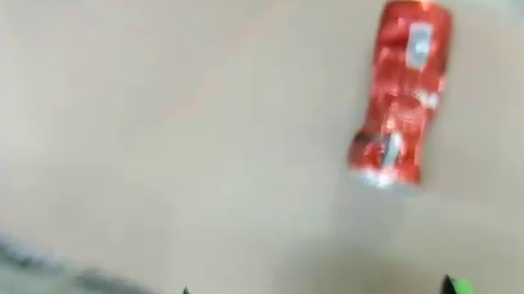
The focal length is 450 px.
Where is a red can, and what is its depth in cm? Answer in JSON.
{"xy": [416, 27], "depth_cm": 26.9}
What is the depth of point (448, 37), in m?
0.281
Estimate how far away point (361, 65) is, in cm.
32.0
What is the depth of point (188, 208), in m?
0.341
